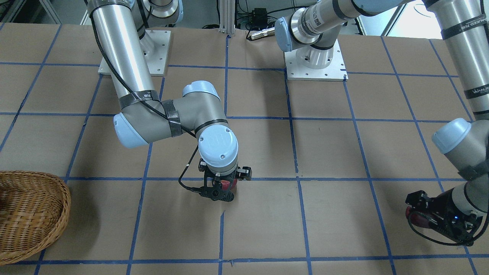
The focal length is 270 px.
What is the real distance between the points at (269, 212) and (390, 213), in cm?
37.9
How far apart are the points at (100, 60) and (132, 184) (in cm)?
57.1
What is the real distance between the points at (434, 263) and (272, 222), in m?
0.47
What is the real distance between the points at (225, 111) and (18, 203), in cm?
68.5
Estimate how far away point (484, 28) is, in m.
0.56
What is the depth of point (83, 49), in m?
1.11
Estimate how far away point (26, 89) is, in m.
0.99
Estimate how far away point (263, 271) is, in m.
0.72
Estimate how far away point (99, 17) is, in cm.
52.5
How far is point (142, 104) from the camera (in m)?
0.53
